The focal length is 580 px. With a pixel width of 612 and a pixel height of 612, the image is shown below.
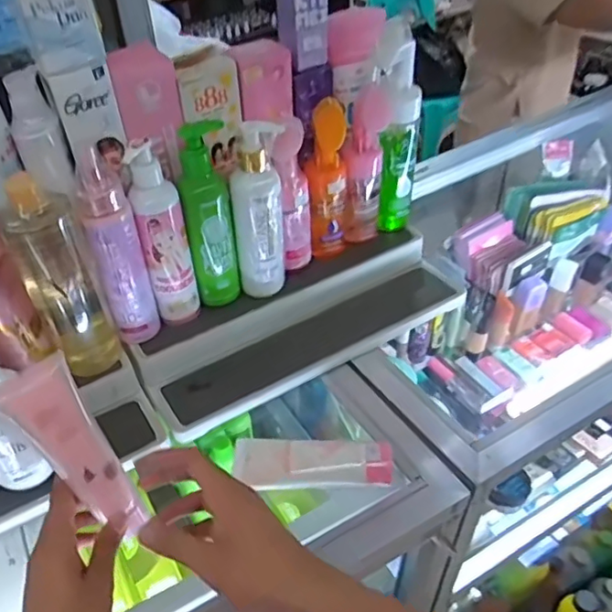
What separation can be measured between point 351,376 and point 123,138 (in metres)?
0.323

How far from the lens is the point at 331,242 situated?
674 mm

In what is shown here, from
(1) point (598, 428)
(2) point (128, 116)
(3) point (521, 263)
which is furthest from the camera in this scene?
(3) point (521, 263)

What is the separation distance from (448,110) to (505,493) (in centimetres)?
214.6

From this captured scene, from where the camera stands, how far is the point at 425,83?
264.6cm

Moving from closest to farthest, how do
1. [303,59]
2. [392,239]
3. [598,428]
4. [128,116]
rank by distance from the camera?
[128,116]
[303,59]
[392,239]
[598,428]

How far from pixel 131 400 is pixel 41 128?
264mm

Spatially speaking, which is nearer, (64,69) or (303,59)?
(64,69)

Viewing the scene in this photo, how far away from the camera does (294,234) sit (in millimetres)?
652

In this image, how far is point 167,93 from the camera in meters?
0.534

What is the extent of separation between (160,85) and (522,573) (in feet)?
3.392

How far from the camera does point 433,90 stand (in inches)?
104.34

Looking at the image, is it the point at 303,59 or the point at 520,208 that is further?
the point at 520,208

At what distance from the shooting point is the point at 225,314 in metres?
0.648

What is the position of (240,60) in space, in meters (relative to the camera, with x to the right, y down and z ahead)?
(-0.064, -0.230, 0.566)

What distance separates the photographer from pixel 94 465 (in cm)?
42.7

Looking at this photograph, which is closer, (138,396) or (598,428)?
(138,396)

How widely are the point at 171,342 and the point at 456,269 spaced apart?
556mm

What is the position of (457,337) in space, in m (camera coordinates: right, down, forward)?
(0.240, 0.052, 0.968)

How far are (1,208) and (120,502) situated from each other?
0.269 metres

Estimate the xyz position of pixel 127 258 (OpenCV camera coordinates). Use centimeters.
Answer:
(-16.7, -4.4, 53.7)

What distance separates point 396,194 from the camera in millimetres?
700

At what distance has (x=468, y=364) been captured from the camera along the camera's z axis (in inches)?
37.57
